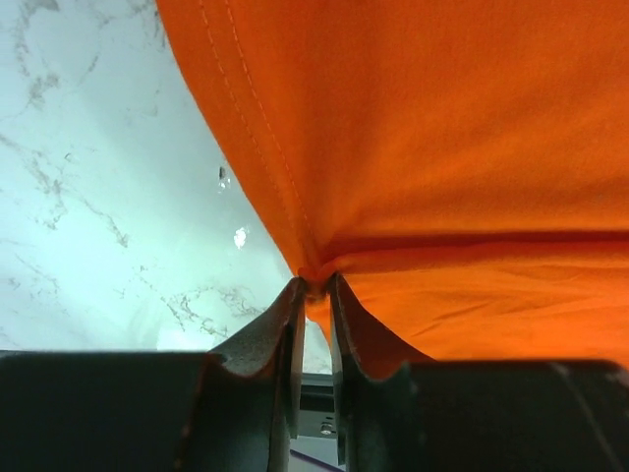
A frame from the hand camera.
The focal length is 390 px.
(1) Is the orange cloth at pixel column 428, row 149 sitting left or right of the fingertips?
Solution: right
(2) What is the remaining forward travel for the fingers to reach the orange cloth? Report lengths in millimetres.
Solution: 9
